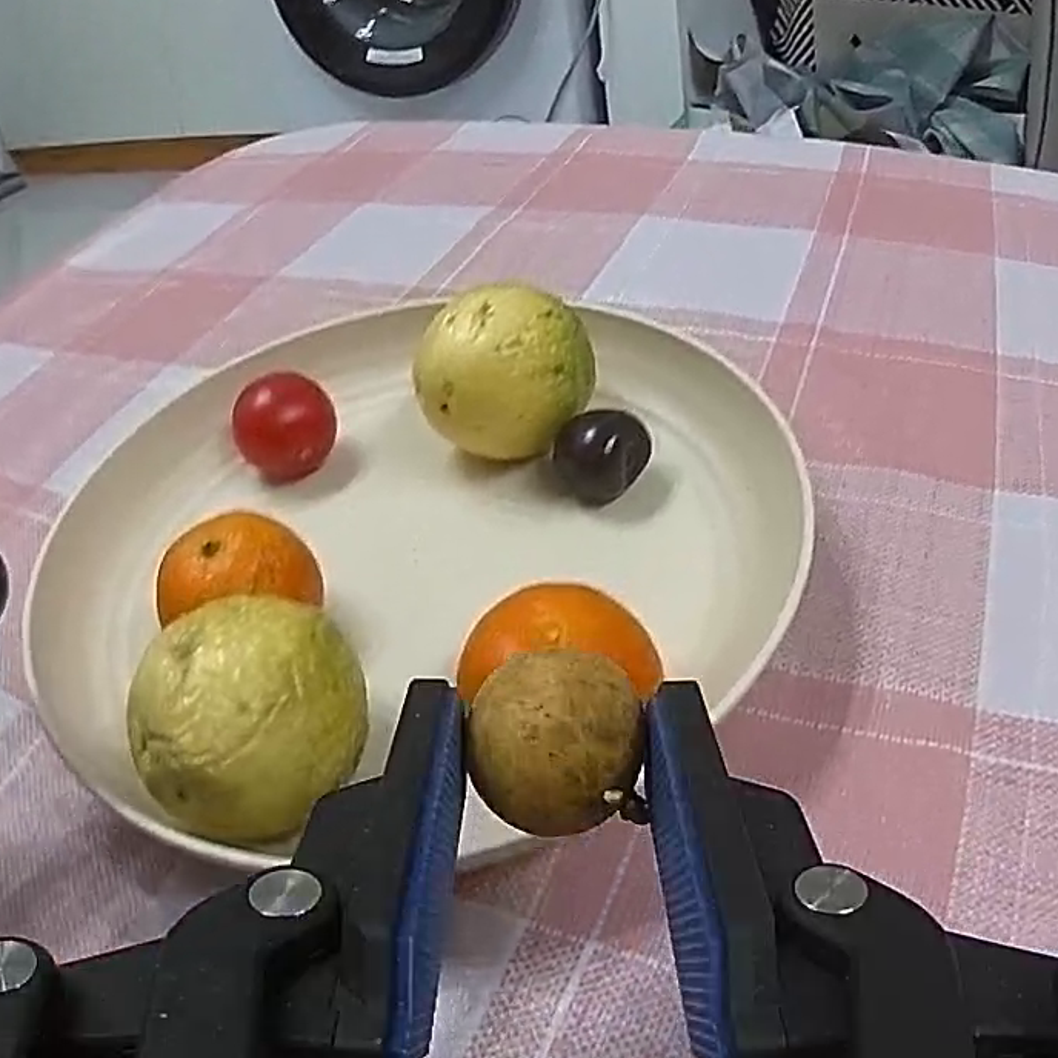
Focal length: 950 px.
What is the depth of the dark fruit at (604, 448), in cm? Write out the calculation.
Actual size: about 2.6 cm
Opposite edges: (565, 488), (636, 417)
Size in pixels = sqrt((636 - 565)^2 + (488 - 417)^2) = 100 px
Distance = focal length * actual size / size in pixels = 950 * 2.6 / 100 = 24.7 cm
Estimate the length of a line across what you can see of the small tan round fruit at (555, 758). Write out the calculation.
Actual size: about 2.4 cm
Opposite edges: (555, 651), (555, 835)
Size in pixels = 835 - 651 = 184 px
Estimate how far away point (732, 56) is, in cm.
133.7
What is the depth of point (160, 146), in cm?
190.7
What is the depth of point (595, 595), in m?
0.187
